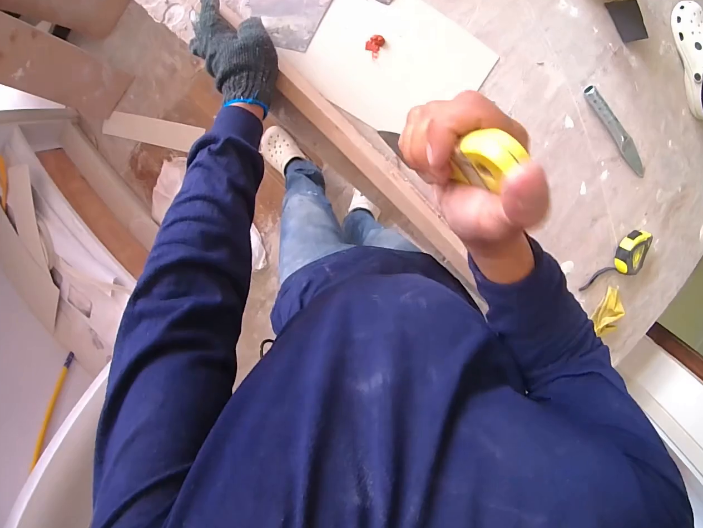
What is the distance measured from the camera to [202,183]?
28.1cm

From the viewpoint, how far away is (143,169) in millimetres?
1217

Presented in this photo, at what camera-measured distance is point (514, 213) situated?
14.3 cm

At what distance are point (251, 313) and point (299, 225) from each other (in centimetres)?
67.4

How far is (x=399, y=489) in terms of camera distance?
0.509 ft

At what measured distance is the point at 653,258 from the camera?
493 millimetres

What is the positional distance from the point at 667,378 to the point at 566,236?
2.983 ft

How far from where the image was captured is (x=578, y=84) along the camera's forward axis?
1.259 ft

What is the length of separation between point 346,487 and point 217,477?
0.233 feet

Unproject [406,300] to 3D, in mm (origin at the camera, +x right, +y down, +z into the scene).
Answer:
(53, 36, 331)

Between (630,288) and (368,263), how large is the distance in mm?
528

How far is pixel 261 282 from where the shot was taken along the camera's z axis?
129.2 cm

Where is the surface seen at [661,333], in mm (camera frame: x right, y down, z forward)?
(1143, 292, 880)

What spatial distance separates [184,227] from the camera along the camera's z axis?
0.263m

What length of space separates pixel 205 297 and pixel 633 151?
0.640 m

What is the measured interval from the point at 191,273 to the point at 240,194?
0.089 meters

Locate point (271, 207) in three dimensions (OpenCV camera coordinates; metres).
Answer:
(-0.306, -0.212, 1.279)

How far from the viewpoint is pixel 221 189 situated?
283mm
